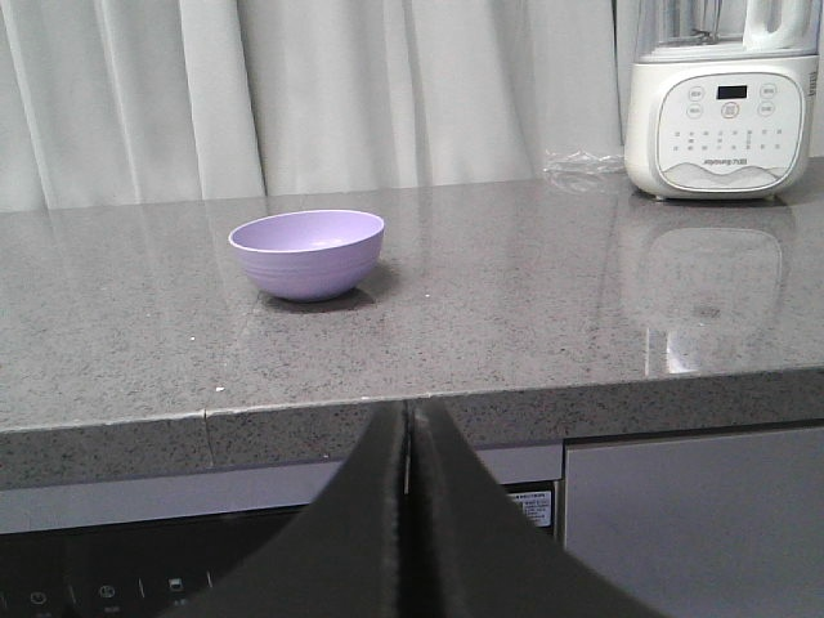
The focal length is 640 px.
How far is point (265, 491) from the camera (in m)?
0.43
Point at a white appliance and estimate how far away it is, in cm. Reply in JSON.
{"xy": [725, 70], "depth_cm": 70.8}
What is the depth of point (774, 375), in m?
0.40
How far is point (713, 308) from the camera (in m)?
0.49
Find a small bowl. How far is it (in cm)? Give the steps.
Location: (307, 256)
Endpoints: (237, 255), (377, 255)
Size in pixels = 377 - 237 = 140 px
Actual size ≈ 11.3 cm
Depth = focal length * actual size / size in pixels = 640 * 11.3 / 140 = 51.7 cm
